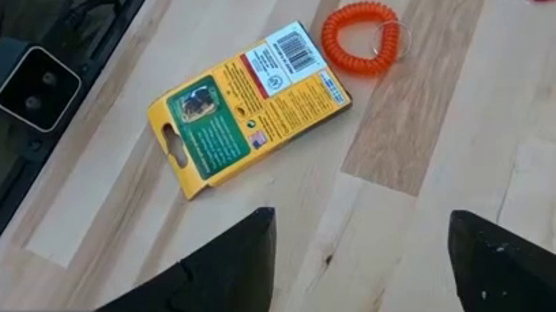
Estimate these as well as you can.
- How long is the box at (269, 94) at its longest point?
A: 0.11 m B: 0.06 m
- A
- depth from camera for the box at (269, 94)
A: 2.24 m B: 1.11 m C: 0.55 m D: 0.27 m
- D
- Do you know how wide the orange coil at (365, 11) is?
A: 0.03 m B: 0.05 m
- B
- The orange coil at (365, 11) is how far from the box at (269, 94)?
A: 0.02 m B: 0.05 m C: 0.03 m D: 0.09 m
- D
